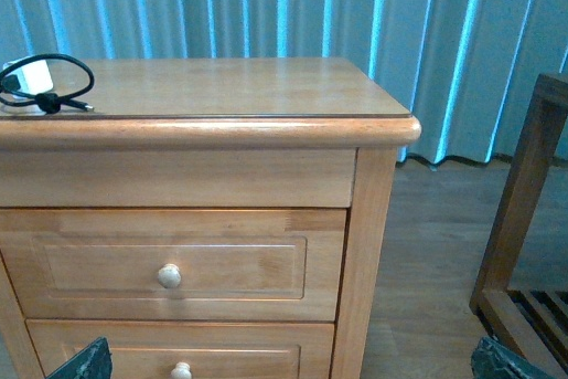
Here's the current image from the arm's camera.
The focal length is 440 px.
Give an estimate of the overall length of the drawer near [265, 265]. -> about 36.4 centimetres
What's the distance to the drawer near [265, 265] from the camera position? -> about 47.3 centimetres
